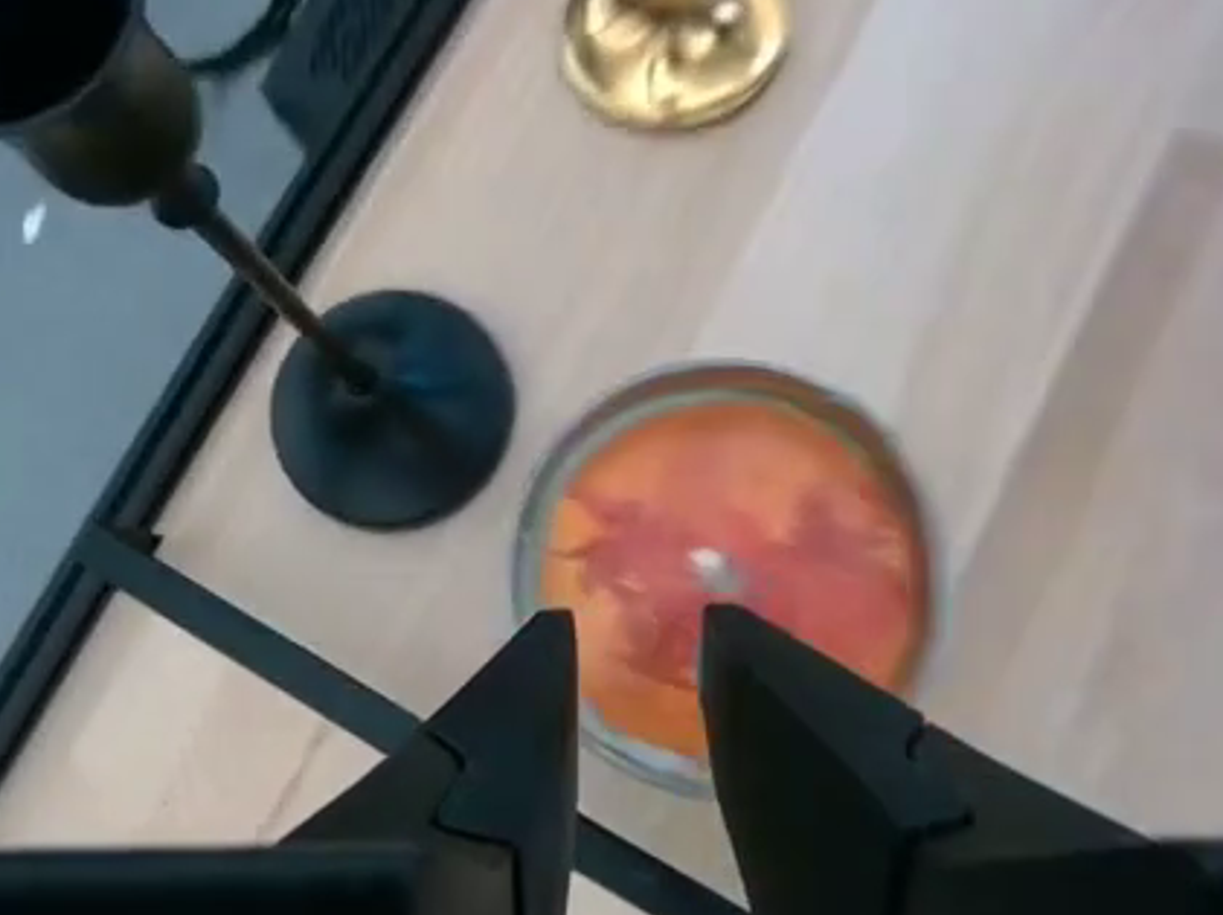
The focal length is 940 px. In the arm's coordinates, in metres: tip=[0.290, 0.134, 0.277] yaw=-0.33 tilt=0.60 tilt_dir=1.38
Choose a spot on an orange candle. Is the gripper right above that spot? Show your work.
Orange candle: at (724, 559)
Going straight down, the gripper lands at: (634, 665)
Gap right in the image: about 0.017 m
Gap up in the image: about 0.018 m
Image right, in the arm's axes = (cos(yaw), sin(yaw)) = (cos(-0.33), sin(-0.33)) = (0.946, -0.324)
Image up, in the arm's axes = (-sin(yaw), cos(yaw)) = (0.324, 0.946)
Move = gap right * image right + gap up * image up = 0.017 * (0.946, -0.324) + 0.018 * (0.324, 0.946) = (0.022, 0.012) m
Goal = tip + move = (0.290, 0.134) + (0.022, 0.012) = (0.312, 0.146) m
Distance to move = sqrt(0.022^2 + 0.012^2) = 0.025 m
Lined up (within 0.02 m)? 0.025 >= 0.02, so no
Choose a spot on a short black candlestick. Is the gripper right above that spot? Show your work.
Short black candlestick: at (367, 379)
Going straight down, the gripper lands at: (634, 665)
Gap right in the image: about -0.065 m
Gap up in the image: about 0.074 m
Image right, in the arm's axes = (cos(yaw), sin(yaw)) = (cos(-0.33), sin(-0.33)) = (0.946, -0.324)
Image up, in the arm's axes = (-sin(yaw), cos(yaw)) = (0.324, 0.946)
Move = gap right * image right + gap up * image up = -0.065 * (0.946, -0.324) + 0.074 * (0.324, 0.946) = (-0.038, 0.091) m
Goal = tip + move = (0.290, 0.134) + (-0.038, 0.091) = (0.252, 0.225) m
Distance to move = sqrt((-0.038)^2 + 0.091^2) = 0.099 m
Lined up (within 0.02 m)? 0.099 >= 0.02, so no
